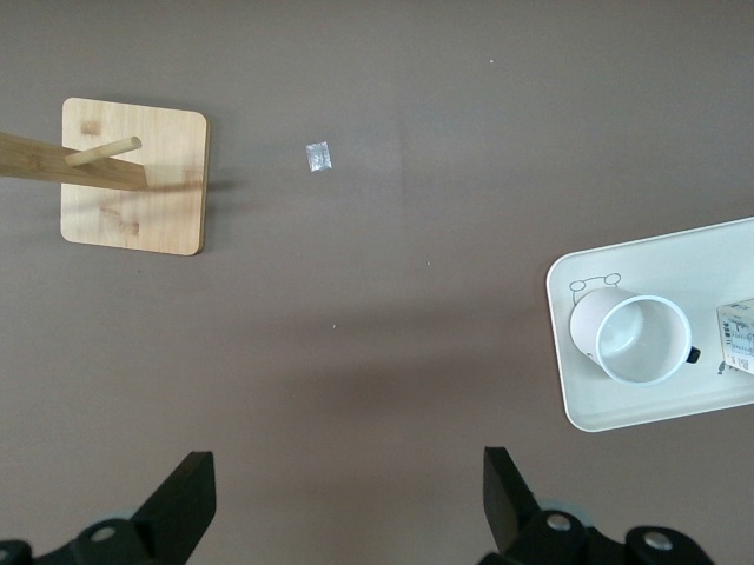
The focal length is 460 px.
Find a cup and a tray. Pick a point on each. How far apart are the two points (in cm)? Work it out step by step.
Cup: at (634, 334), depth ≈ 53.9 cm
Tray: at (700, 267), depth ≈ 52.5 cm
Difference in the image plane ≈ 10.5 cm
Depth difference = 53.9 - 52.5 = 1.4 cm
Straight-line distance = √(difference in the image plane² + depth difference²) = √(10.5² + 1.4²) = 10.6 cm
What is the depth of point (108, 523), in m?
0.106
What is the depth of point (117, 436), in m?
0.567
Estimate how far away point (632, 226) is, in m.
0.521
